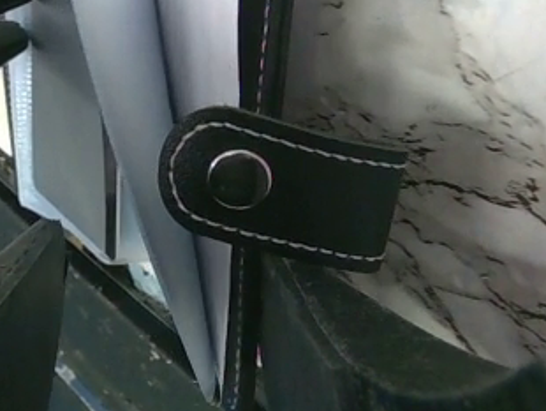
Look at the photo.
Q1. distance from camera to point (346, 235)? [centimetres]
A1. 10.9 centimetres.

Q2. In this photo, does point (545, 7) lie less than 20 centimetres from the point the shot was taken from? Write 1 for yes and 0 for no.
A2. 1

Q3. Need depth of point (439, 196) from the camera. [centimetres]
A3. 13.7 centimetres.

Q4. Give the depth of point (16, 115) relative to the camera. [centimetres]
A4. Maybe 22.1 centimetres.

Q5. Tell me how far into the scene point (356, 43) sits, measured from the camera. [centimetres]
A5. Around 13.7 centimetres.

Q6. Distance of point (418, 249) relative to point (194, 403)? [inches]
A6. Close to 4.8 inches.

